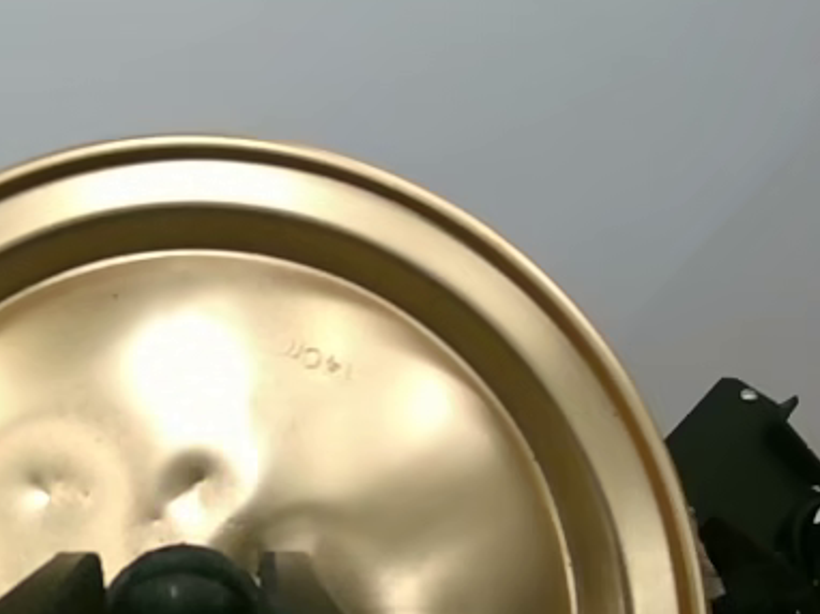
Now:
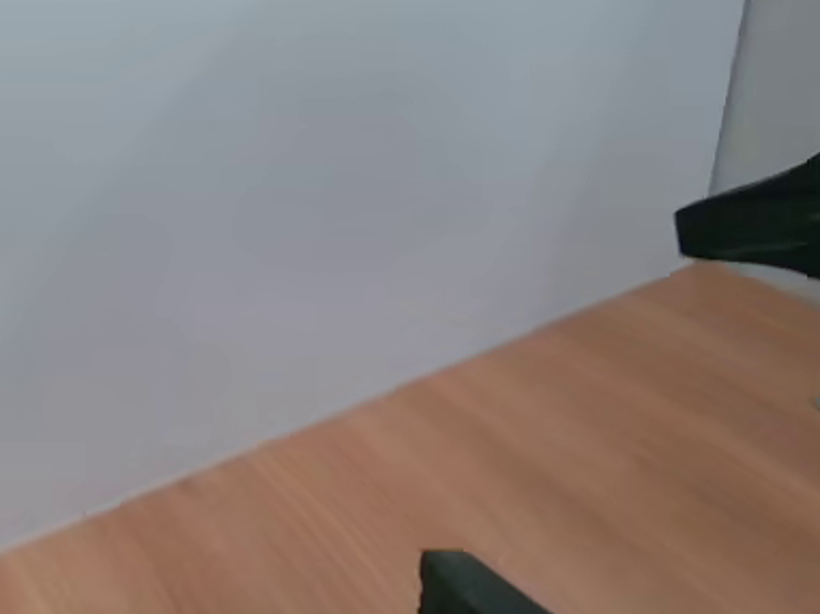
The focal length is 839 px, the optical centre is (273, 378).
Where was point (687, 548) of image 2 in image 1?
out of view
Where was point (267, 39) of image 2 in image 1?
[706, 280]
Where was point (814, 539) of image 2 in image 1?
out of view
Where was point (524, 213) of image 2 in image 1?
out of view
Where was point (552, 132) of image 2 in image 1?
out of view
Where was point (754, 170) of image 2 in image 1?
out of view
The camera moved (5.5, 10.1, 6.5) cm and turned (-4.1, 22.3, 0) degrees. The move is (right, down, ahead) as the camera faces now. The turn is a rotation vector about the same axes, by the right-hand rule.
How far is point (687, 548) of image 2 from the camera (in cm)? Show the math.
Match in image 1: out of view, so can't triangulate
Depth by eye ≈ 50.5 cm
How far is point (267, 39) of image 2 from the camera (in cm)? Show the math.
Match in image 1: (706, 280)
Lens distortion: small
Without the rotation = (706, 280) rotated by (4.1, -22.3, 0) degrees = (349, 232)
Parallax in y = 232 - 39 = 193 px
Pixels from centre = 232 - 378 = -146 px
Depth = (focal length · move down - pixels from centre · move ahead) / parallax = (839 · 10.1 - (-146) · 6.5) / 193 = (8473.9 - (-949)) / 193 = 9422.9 / 193 = 48.8 cm
